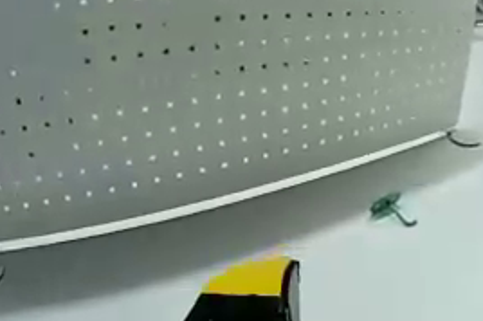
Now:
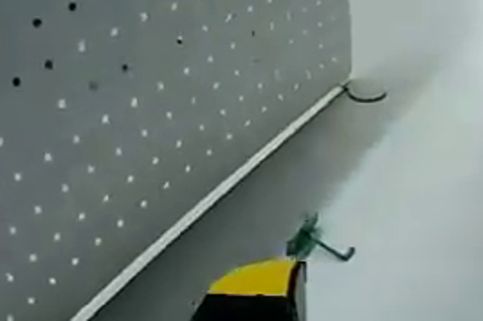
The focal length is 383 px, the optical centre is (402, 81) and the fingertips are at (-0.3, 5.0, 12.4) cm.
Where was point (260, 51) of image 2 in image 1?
[386, 85]
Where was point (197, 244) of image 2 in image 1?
[300, 195]
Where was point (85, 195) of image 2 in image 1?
[208, 136]
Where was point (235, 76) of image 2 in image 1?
[356, 97]
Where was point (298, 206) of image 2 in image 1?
[386, 192]
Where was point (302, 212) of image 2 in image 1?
[388, 195]
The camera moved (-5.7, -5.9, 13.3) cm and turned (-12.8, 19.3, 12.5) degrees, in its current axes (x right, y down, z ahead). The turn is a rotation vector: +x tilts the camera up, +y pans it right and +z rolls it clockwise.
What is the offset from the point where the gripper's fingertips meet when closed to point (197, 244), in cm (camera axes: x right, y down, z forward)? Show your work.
In image 1: (300, 195)
Lens distortion: too large to triangulate
Estimated depth ≈ 25.9 cm
Right of the camera ≈ -16.8 cm
Down from the camera ≈ 13.3 cm
Offset = (right, down, depth) - fingertips = (-16.8, 13.3, 25.9) - (-0.3, 5.0, 12.4) = (-16.5, 8.3, 13.5) cm
Would the fingertips close on that exact spot? no
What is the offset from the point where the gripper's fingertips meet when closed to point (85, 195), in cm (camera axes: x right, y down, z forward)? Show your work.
In image 1: (208, 136)
Lens distortion: too large to triangulate
Estimated depth ≈ 17.9 cm
Right of the camera ≈ -21.0 cm
Down from the camera ≈ 7.5 cm
Offset = (right, down, depth) - fingertips = (-21.0, 7.5, 17.9) - (-0.3, 5.0, 12.4) = (-20.7, 2.5, 5.5) cm
Would the fingertips close on that exact spot? no
